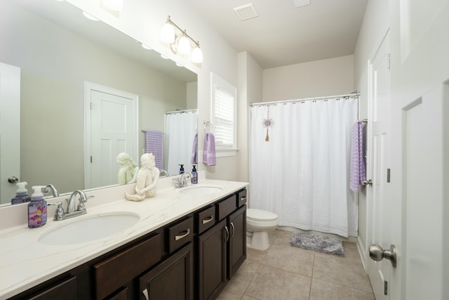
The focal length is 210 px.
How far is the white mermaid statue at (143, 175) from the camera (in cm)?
147.2
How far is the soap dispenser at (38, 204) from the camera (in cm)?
93.5
